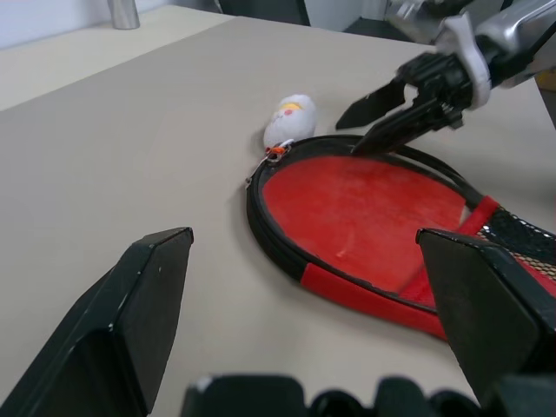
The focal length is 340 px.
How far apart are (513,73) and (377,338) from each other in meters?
0.24

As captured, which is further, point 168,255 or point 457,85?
point 457,85

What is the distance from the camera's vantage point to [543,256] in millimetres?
236

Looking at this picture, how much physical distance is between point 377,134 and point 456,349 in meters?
0.24

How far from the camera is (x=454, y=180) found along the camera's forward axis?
1.012 ft

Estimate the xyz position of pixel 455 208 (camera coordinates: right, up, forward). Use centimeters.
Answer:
(14.6, 0.1, 28.2)

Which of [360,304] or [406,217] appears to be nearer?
[360,304]

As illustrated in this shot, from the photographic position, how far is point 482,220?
26.5 centimetres

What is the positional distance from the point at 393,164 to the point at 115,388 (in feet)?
1.00

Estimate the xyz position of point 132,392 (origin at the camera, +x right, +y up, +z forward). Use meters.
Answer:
(-0.027, -0.034, 0.064)

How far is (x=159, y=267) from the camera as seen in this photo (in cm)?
7.5

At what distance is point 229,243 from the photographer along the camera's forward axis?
25.4 centimetres

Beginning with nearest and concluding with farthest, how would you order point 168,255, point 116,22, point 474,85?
point 168,255
point 474,85
point 116,22

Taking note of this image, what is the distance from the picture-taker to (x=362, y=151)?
316 millimetres

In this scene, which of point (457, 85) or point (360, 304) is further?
point (457, 85)

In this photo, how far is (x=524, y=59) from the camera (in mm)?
267

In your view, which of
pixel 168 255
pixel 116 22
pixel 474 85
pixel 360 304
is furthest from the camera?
pixel 116 22

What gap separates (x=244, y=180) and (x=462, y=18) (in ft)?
0.72

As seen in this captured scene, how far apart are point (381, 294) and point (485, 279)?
121mm

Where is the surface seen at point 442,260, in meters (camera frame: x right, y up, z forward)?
(0.043, -0.013, 0.091)

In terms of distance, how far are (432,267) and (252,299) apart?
13.8 centimetres

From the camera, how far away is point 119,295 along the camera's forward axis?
0.205 feet

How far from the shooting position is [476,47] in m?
0.27
